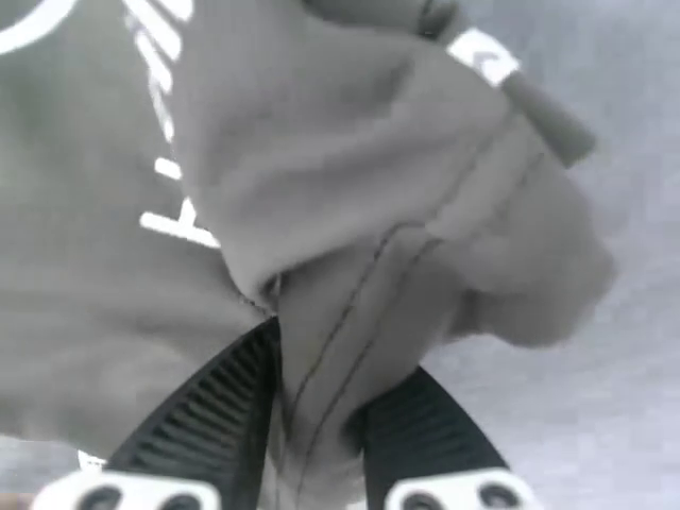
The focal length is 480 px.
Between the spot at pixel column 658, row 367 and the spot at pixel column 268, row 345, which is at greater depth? the spot at pixel column 658, row 367
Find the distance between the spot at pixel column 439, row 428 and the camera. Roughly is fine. 4 inches
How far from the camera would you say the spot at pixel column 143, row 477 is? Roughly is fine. 3 inches
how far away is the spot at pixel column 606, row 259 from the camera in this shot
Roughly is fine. 5 inches
